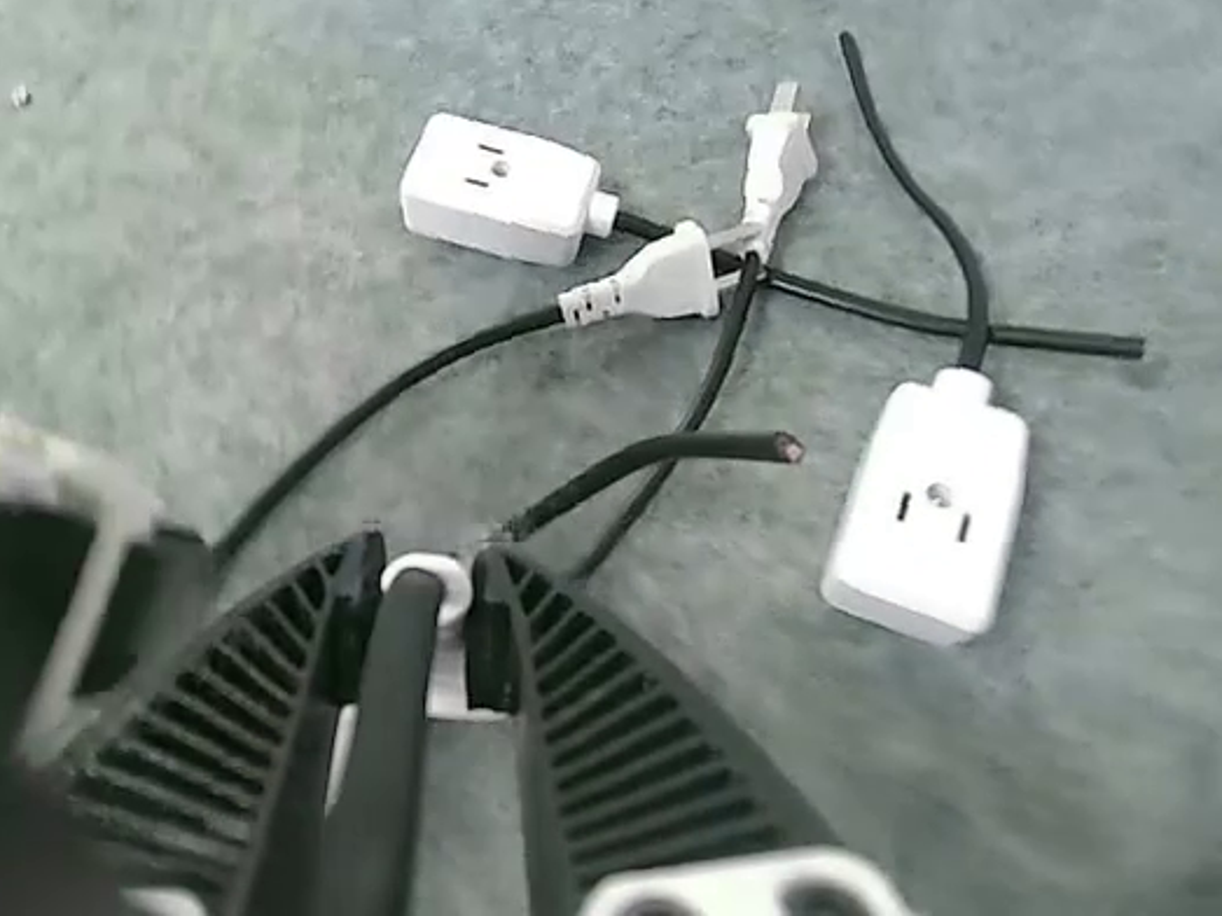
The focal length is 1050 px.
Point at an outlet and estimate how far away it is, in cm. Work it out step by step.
Location: (498, 188)
Edge pixels: (407, 166), (589, 217)
Size in pixels = sqrt((589 - 407)^2 + (217 - 166)^2) = 189 px
Real size: about 5.1 cm
Depth = focal length * real size / size in pixels = 1050 * 5.1 / 189 = 28.3 cm
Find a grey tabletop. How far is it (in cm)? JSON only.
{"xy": [197, 29], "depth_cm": 36.1}
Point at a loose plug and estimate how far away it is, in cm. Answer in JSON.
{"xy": [662, 283], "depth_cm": 25.9}
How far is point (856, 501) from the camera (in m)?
0.216
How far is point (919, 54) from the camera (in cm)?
30.7
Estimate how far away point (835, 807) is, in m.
0.205
